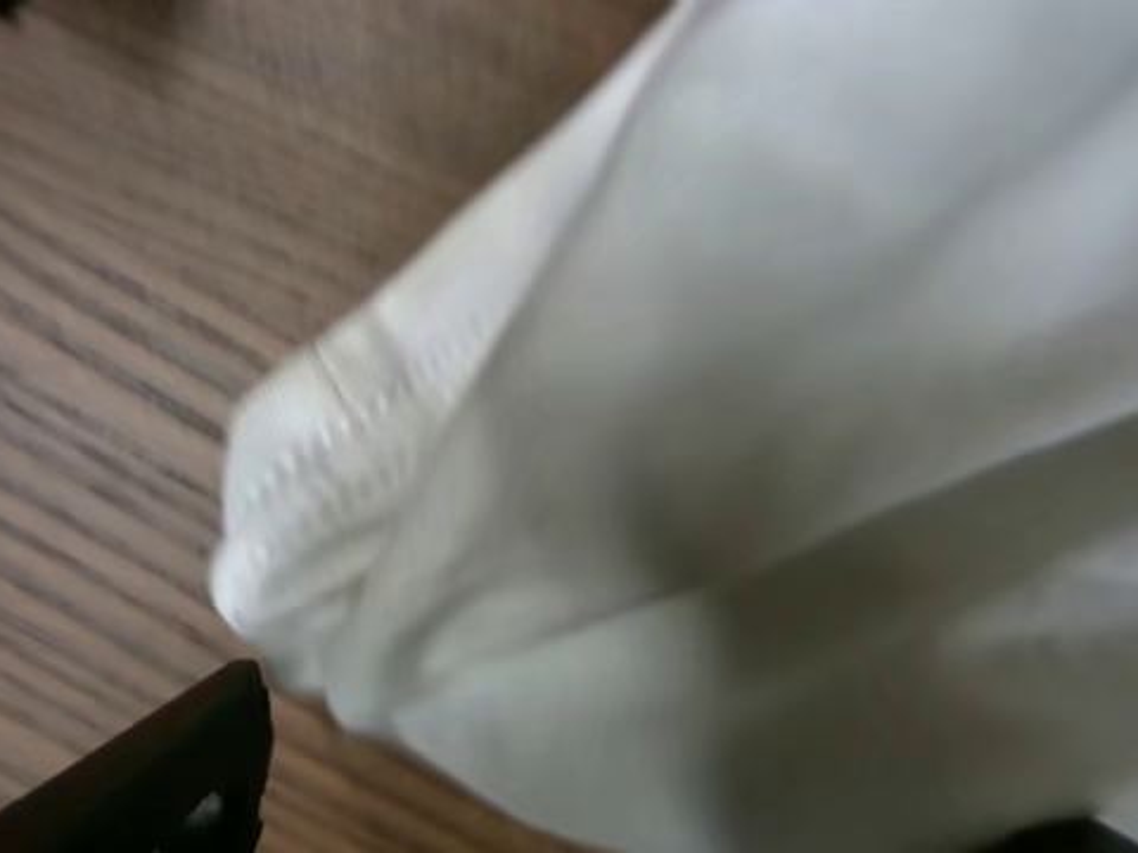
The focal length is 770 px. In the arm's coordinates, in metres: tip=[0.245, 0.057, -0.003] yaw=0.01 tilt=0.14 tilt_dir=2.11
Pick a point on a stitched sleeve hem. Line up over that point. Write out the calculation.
Stitched sleeve hem: at (325, 439)
Where the gripper would land: (550, 648)
Offset right in the picture ≈ -0.029 m
Offset up in the picture ≈ 0.030 m
Picture right, in the arm's axes = (cos(yaw), sin(yaw)) = (cos(0.01), sin(0.01)) = (1.000, 0.010)
Picture up, in the arm's axes = (-sin(yaw), cos(yaw)) = (-0.010, 1.000)
Move = offset right · picture right + offset up · picture up = -0.029 · (1.000, 0.010) + 0.030 · (-0.010, 1.000) = (-0.029, 0.030) m
Target = tip + move = (0.245, 0.057) + (-0.029, 0.030) = (0.216, 0.087) m
Distance to move = √((-0.029)² + 0.030²) = 0.042 m
Lined up before moving (within 0.02 m)? 0.042 ≥ 0.02, so no
